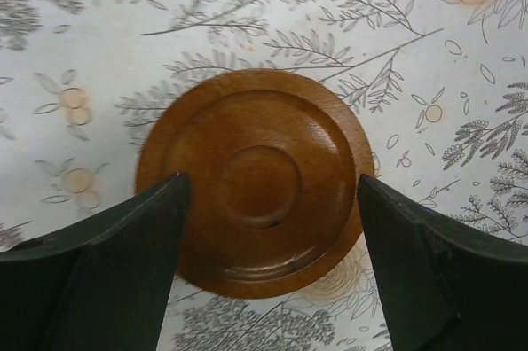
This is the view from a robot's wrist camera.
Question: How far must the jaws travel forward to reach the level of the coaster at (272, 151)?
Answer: Approx. 17 mm.

